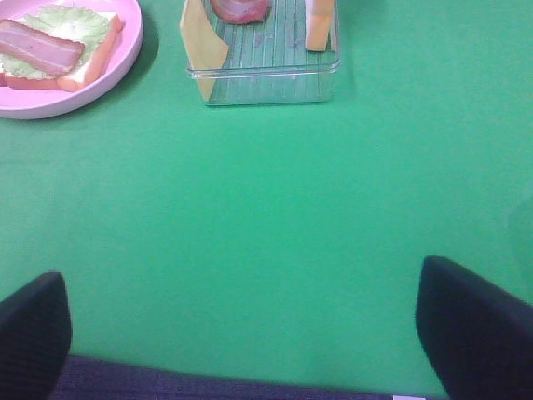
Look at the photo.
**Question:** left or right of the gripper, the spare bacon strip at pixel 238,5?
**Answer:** Right

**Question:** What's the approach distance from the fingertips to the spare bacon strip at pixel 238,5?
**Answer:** ~0.440 meters

